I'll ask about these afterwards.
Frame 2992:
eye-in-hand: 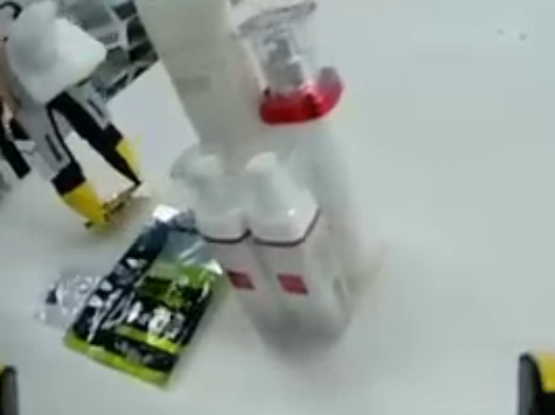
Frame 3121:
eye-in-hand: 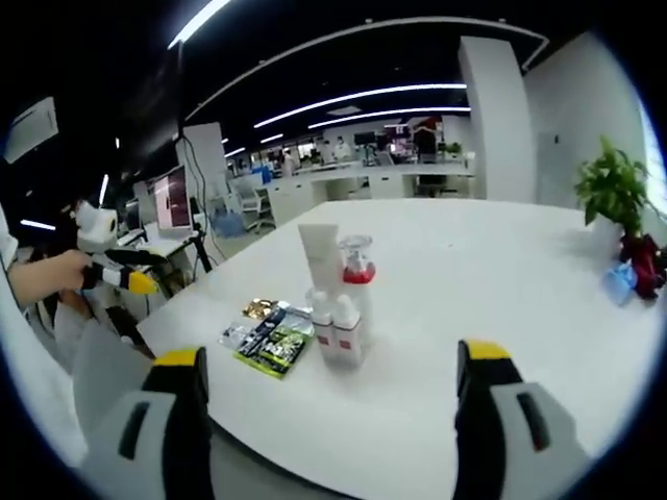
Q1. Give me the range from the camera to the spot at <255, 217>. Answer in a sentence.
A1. The camera sees the spot at <255, 217> at a depth of 361.9 centimetres.

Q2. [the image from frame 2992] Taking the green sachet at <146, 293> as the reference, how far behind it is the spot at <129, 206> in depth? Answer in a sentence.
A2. Along the viewing axis, the spot at <129, 206> lies beyond the green sachet at <146, 293> by 12.0 centimetres.

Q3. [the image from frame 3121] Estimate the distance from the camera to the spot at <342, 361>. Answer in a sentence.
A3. From where the picture was taken, the spot at <342, 361> is about 27.7 centimetres away.

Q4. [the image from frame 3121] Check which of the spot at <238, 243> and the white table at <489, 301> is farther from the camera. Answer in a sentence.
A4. Of the spot at <238, 243> and the white table at <489, 301>, the camera is farther from the spot at <238, 243>.

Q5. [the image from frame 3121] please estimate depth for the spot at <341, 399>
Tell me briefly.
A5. The depth at the spot at <341, 399> is 22.9 centimetres.

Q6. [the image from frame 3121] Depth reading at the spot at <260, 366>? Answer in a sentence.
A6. The spot at <260, 366> lies at roughly 29.0 centimetres from the camera.

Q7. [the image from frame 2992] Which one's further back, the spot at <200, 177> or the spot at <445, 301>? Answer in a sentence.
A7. From the camera's viewpoint, the farther of the spot at <200, 177> and the spot at <445, 301> is the spot at <445, 301>.

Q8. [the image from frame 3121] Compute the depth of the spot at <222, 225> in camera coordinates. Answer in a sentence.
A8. Judging by eye, the spot at <222, 225> is 345.1 centimetres from the camera.

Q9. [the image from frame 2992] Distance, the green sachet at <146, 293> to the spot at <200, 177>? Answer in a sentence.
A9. From the green sachet at <146, 293> to the spot at <200, 177> it is 15.6 centimetres.

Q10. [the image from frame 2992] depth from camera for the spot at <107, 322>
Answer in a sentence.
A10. In camera coordinates, the spot at <107, 322> has a depth of 30.5 centimetres.

